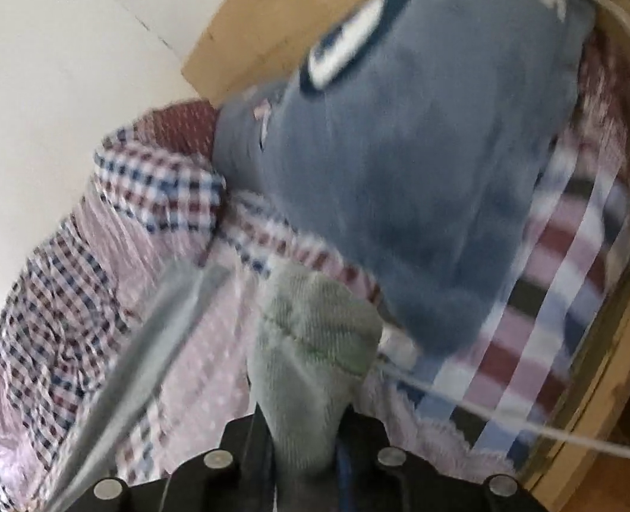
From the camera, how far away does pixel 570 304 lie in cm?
19.9

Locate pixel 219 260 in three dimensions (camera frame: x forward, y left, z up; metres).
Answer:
(0.698, 0.186, -0.008)

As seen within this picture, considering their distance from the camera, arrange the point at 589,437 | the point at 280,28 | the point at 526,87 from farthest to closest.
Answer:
the point at 280,28, the point at 526,87, the point at 589,437

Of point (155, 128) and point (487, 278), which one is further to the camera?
point (155, 128)

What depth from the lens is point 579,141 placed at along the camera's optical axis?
23.6 centimetres

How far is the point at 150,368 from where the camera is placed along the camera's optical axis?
55.9cm

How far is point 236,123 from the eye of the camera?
845 mm

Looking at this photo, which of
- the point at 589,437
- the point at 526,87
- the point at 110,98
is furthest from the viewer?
the point at 110,98

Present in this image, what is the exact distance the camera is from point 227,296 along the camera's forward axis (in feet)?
1.853

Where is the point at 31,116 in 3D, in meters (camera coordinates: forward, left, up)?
(1.067, 1.129, 0.602)

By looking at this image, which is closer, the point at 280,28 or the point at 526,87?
the point at 526,87

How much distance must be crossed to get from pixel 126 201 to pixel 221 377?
55.6 cm

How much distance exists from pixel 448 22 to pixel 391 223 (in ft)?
0.521

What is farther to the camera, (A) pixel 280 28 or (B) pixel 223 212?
(B) pixel 223 212

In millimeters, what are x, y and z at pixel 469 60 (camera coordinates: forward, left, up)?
(211, -107, 137)

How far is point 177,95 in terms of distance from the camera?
53.46 inches

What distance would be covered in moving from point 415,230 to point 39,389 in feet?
3.437

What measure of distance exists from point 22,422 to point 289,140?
43.90 inches

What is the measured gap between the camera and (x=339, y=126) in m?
0.250

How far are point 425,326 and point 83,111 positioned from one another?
59.86 inches

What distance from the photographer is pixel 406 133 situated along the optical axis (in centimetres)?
22.1

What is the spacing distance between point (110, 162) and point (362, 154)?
0.782 meters

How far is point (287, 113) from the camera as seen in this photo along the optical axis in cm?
33.1
